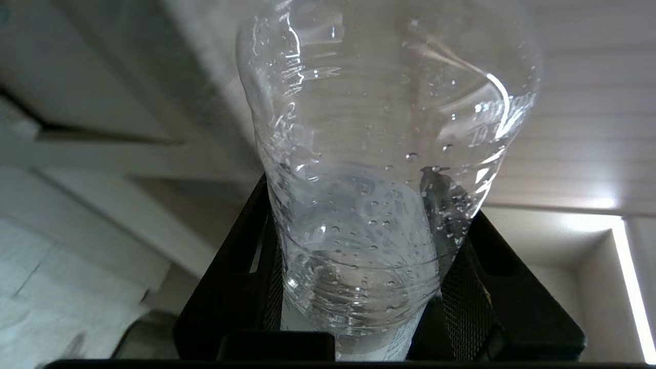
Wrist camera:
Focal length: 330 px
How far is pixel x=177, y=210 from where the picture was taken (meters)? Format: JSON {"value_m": 0.627}
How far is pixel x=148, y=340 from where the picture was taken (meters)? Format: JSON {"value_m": 1.019}
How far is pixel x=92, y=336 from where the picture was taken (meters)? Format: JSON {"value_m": 0.914}
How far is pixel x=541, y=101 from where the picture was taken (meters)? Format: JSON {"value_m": 0.650}
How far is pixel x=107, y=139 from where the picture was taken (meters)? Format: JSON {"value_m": 0.311}
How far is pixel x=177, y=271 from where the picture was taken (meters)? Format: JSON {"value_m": 1.109}
